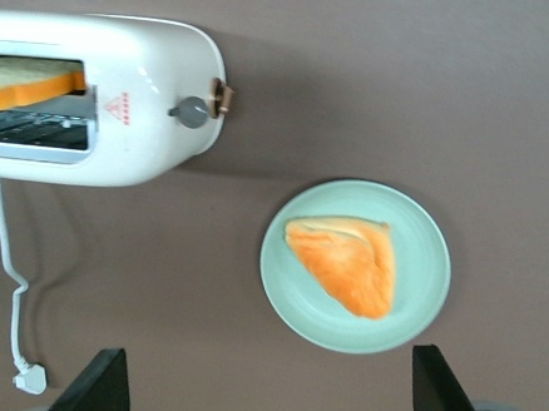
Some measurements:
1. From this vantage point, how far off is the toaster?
14 inches, roughly.
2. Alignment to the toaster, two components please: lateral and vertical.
4 inches to the left and 3 inches up in the tool frame.
